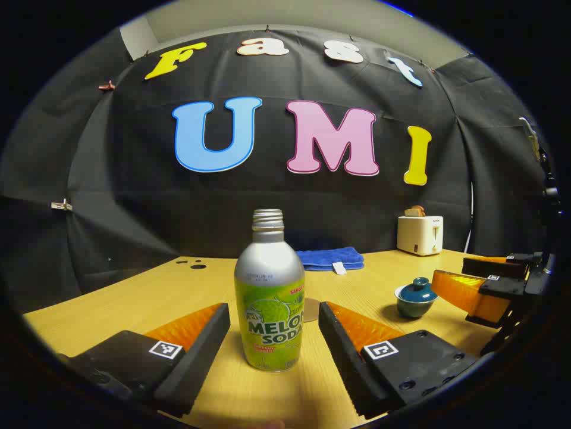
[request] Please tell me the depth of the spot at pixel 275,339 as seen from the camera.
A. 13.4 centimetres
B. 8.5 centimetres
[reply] A. 13.4 centimetres
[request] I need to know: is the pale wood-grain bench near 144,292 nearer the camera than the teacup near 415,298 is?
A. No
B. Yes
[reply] A. No
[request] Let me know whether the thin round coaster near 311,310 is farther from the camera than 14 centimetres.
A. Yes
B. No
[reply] A. Yes
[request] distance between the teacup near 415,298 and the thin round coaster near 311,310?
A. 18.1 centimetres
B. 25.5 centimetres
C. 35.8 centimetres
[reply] A. 18.1 centimetres
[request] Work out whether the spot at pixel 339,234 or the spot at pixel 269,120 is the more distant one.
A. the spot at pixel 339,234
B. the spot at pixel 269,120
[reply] A. the spot at pixel 339,234
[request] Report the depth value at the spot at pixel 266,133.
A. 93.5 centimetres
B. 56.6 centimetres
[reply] B. 56.6 centimetres
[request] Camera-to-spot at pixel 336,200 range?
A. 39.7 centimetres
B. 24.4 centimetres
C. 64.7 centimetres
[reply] C. 64.7 centimetres
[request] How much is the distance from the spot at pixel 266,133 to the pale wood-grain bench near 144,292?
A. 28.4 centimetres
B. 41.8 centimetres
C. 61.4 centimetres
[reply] C. 61.4 centimetres
